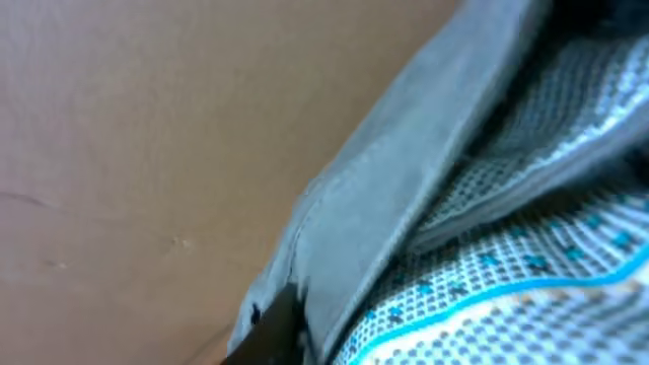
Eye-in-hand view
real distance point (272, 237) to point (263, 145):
13 centimetres
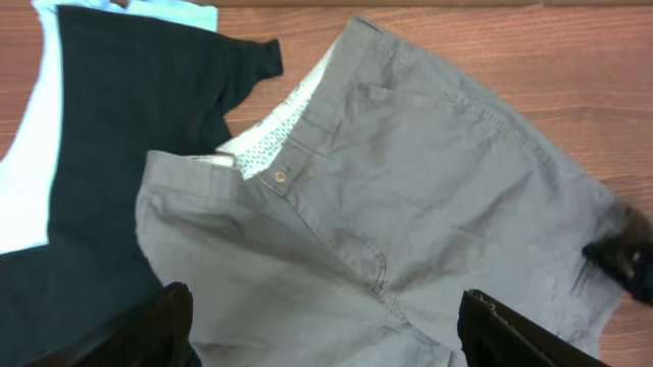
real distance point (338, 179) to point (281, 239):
11 centimetres
